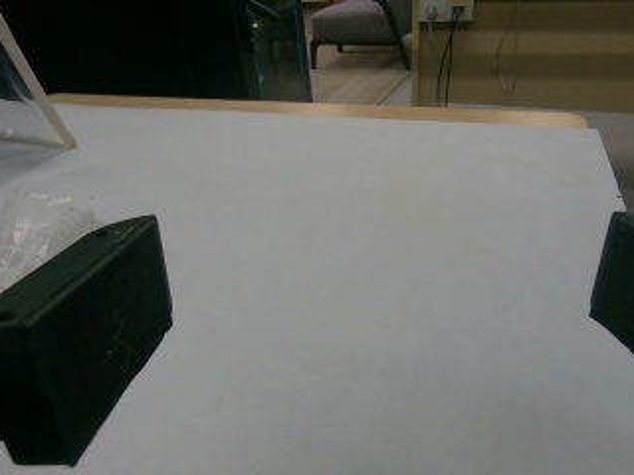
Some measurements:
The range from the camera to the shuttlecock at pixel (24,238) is 234 millimeters.
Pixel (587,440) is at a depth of 147 millimeters.
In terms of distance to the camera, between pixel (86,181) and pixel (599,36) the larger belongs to pixel (599,36).
